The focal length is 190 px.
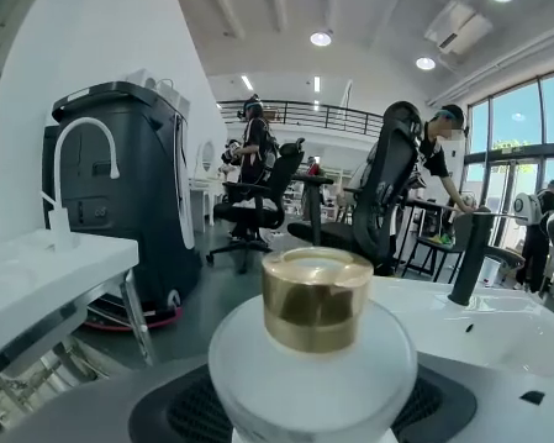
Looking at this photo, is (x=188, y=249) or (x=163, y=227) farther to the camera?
(x=188, y=249)

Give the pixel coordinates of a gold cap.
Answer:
[316,296]

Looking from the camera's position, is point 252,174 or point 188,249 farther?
point 252,174

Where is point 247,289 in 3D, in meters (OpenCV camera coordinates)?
(-0.202, 0.433, 1.161)

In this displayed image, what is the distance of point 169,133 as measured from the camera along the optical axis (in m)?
0.833

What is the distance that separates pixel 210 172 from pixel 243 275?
295.0 cm

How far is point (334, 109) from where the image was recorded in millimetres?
5203

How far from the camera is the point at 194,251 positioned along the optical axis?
116.4 centimetres

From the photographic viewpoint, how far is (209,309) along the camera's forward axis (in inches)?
35.97

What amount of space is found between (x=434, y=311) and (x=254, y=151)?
1938 millimetres

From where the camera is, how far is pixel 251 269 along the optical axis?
4.859 ft

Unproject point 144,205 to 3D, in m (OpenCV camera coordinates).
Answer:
(-0.528, -0.080, 0.702)

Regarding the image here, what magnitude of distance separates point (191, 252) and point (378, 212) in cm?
108.0

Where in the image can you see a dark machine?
[119,184]

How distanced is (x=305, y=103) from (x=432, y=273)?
5.775 meters

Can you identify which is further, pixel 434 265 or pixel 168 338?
pixel 434 265

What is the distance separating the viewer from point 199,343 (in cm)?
66.1

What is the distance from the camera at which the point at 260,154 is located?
1903 mm

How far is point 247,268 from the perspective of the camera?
1442 millimetres
